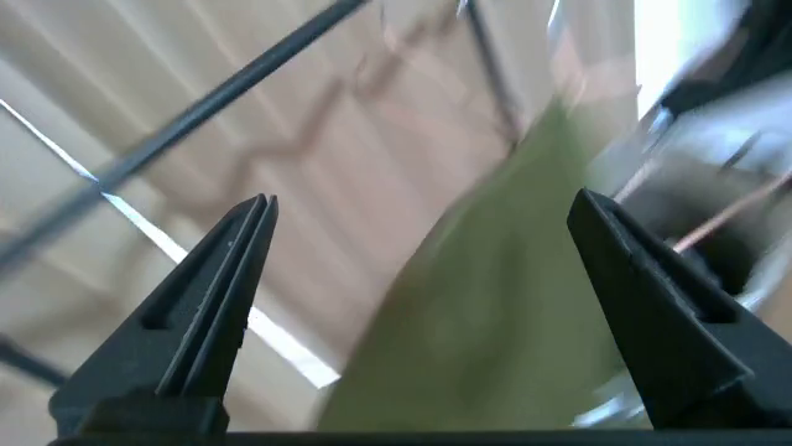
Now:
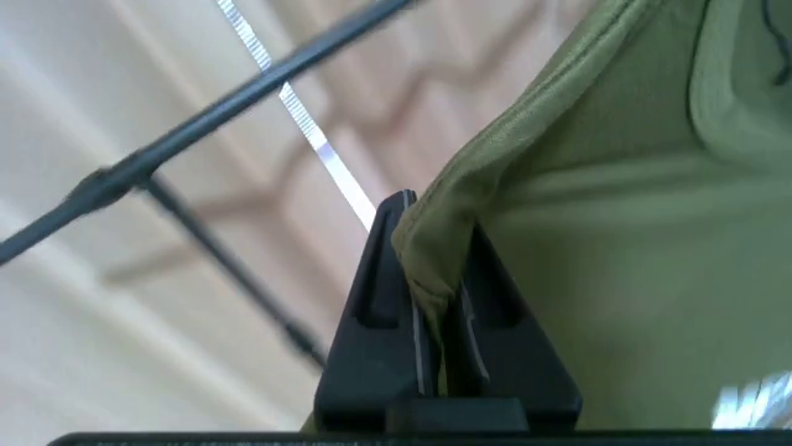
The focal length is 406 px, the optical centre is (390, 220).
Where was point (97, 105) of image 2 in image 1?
out of view
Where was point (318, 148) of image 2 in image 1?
[160, 242]
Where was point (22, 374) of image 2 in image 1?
out of view
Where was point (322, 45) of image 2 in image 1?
[142, 156]
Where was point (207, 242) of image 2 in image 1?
[43, 371]
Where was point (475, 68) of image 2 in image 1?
[297, 145]
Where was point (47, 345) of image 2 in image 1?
out of view
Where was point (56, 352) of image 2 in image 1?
out of view
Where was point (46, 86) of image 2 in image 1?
out of view
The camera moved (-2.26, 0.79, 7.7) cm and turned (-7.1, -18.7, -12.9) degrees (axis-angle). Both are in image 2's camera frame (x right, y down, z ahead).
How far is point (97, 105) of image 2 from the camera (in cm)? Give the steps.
Same point in image 1: out of view, so can't triangulate
Depth by eye ≈ 52.5 cm
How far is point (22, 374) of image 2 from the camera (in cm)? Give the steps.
Same point in image 1: out of view, so can't triangulate
Depth by eye ≈ 70.4 cm
